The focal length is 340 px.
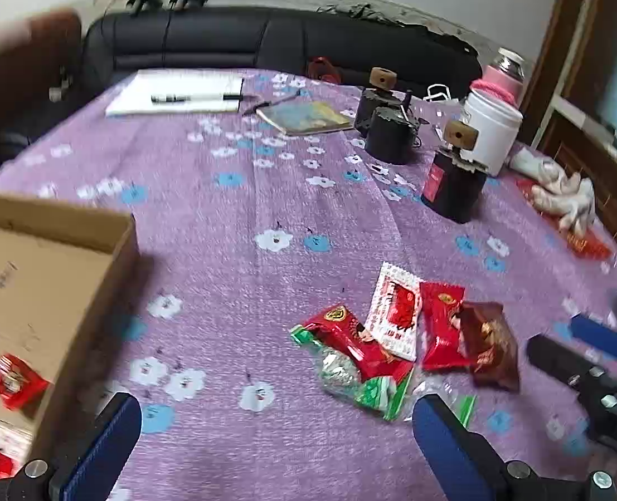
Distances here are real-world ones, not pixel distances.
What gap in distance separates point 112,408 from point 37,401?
100 mm

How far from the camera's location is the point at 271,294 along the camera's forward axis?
0.717ft

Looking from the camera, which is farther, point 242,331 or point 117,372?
point 242,331

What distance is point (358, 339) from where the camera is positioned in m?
0.184

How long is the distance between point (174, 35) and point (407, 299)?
1.412 m

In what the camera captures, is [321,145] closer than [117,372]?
No

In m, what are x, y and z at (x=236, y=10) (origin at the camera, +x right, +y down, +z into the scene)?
(-0.268, -1.025, 1.162)

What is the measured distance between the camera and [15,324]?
0.153m

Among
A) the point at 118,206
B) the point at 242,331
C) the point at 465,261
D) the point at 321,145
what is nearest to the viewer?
the point at 242,331

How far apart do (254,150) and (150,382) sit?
269 millimetres

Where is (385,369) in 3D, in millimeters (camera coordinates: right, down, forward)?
(44, 65, 178)

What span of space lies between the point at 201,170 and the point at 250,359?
0.658 ft

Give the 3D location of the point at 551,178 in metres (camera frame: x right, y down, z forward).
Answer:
(0.383, -0.127, 0.433)

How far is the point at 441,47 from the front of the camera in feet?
4.110

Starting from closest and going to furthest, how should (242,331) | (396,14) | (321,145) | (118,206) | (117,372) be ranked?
(117,372) → (242,331) → (118,206) → (321,145) → (396,14)

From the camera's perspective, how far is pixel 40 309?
0.167m

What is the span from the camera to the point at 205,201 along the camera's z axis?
27.3 centimetres

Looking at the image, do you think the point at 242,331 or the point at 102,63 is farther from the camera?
the point at 102,63

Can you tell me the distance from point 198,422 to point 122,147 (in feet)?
1.008

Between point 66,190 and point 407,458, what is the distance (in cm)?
34.3

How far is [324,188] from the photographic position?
1.031ft

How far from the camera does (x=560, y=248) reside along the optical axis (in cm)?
32.1

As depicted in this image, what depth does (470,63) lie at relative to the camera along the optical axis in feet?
4.192
